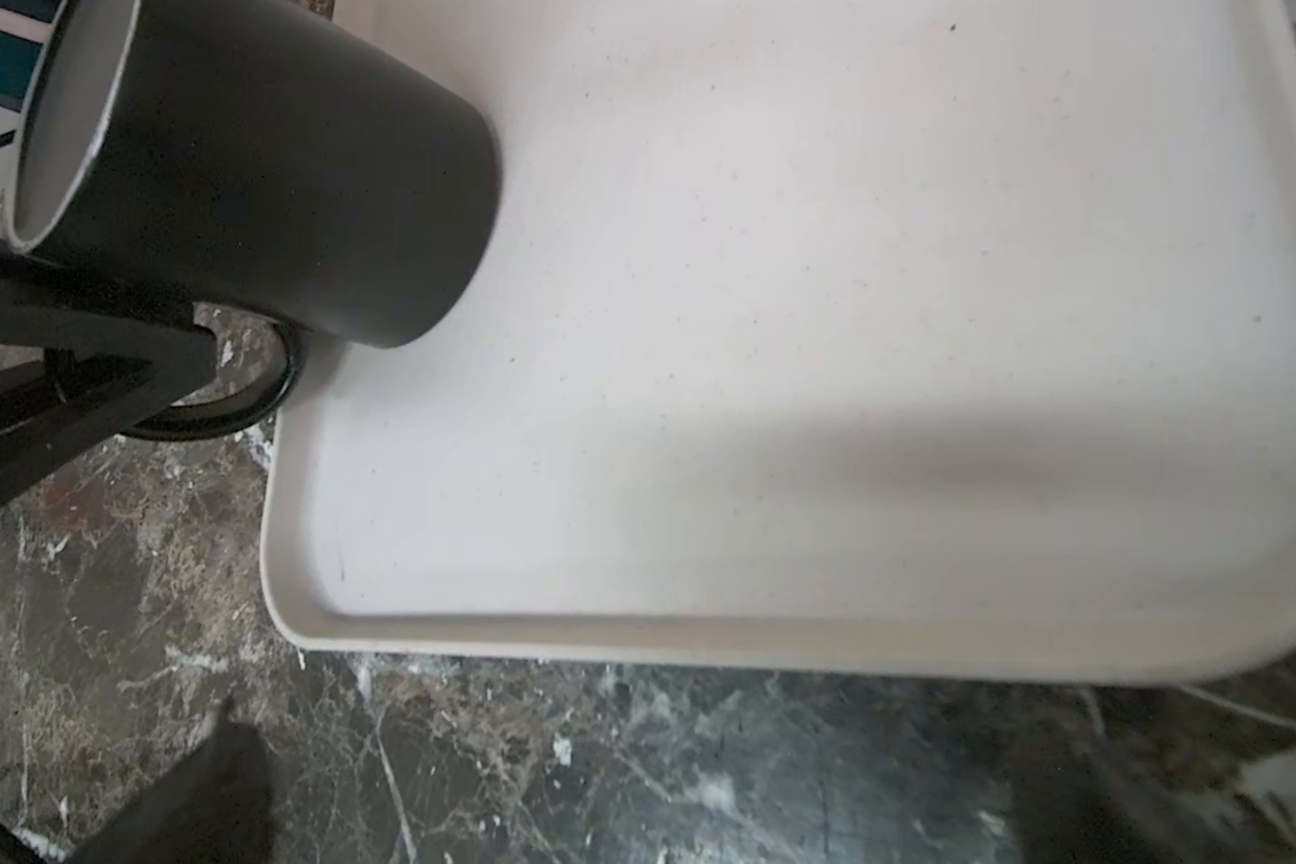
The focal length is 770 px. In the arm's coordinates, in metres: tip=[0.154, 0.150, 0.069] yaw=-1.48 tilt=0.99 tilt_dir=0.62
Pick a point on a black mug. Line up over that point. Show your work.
Black mug: pixel (264, 150)
Going straight down, the gripper lands at: (849, 705)
Gap right in the picture ≈ -0.107 m
Gap up in the picture ≈ 0.114 m
Picture right, in the arm's axes = (cos(yaw), sin(yaw)) = (cos(-1.48), sin(-1.48)) = (0.091, -0.996)
Picture up, in the arm's axes = (-sin(yaw), cos(yaw)) = (0.996, 0.091)
Move = gap right × picture right + gap up × picture up = -0.107 × (0.091, -0.996) + 0.114 × (0.996, 0.091) = (0.104, 0.117) m
Target = tip + move = (0.154, 0.150) + (0.104, 0.117) = (0.258, 0.267) m
Length of the move = √(0.104² + 0.117²) = 0.157 m
Lined up to begin with (within 0.02 m)? 0.157 ≥ 0.02, so no
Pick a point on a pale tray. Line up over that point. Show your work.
Pale tray: pixel (861, 116)
Going straight down, the gripper lands at: (849, 705)
Gap right in the picture ≈ 0.015 m
Gap up in the picture ≈ 0.110 m
Picture right, in the arm's axes = (cos(yaw), sin(yaw)) = (cos(-1.48), sin(-1.48)) = (0.091, -0.996)
Picture up, in the arm's axes = (-sin(yaw), cos(yaw)) = (0.996, 0.091)
Move = gap right × picture right + gap up × picture up = 0.015 × (0.091, -0.996) + 0.110 × (0.996, 0.091) = (0.111, -0.005) m
Target = tip + move = (0.154, 0.150) + (0.111, -0.005) = (0.265, 0.145) m
Length of the move = √(0.111² + (-0.005)²) = 0.111 m
Lined up to begin with (within 0.02 m)? 0.111 ≥ 0.02, so no
